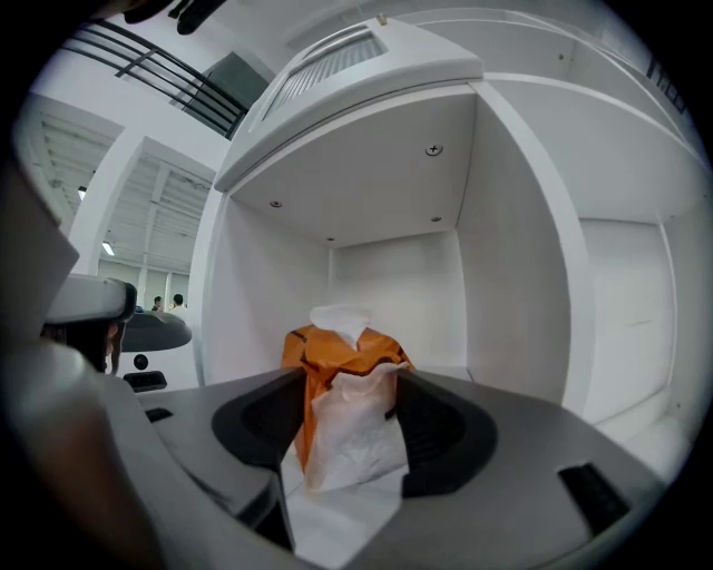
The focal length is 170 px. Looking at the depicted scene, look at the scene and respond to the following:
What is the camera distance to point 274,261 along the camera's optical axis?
0.219 m

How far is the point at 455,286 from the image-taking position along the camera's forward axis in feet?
0.825

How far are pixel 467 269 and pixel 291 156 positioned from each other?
0.834ft

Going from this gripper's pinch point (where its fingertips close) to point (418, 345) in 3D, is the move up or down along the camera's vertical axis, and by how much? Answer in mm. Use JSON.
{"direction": "down", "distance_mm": 51}

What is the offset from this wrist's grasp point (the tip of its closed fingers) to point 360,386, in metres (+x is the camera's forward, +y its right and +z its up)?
(-0.024, 0.008, -0.003)

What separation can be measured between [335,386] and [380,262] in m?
0.254

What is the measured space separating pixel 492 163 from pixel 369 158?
0.099m

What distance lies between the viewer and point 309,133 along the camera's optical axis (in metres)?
0.109

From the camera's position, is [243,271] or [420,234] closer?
[243,271]

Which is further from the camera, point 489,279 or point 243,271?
point 243,271

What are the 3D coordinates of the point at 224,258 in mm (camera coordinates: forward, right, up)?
(155, -147, 27)

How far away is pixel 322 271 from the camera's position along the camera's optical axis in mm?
320

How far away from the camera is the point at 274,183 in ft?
0.490

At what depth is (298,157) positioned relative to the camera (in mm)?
122

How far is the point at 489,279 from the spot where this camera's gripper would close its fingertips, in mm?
142

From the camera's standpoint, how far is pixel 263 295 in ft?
0.649

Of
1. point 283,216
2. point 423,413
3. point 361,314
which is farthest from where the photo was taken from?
point 283,216

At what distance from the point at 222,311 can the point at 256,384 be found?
0.135 m

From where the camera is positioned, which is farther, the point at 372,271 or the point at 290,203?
the point at 372,271

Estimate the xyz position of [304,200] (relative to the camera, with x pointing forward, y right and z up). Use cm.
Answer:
(18.5, -6.5, 10.0)

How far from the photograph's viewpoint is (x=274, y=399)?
59mm

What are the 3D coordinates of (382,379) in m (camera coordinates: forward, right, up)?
(0.087, 0.014, -0.054)

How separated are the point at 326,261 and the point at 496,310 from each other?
29.3 centimetres

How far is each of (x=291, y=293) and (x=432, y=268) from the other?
0.233 metres

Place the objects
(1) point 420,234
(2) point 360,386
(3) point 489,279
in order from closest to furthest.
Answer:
(2) point 360,386 < (3) point 489,279 < (1) point 420,234

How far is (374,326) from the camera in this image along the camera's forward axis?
300mm

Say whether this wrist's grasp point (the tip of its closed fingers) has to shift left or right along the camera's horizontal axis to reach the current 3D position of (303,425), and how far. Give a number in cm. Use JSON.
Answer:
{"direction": "left", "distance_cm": 2.5}
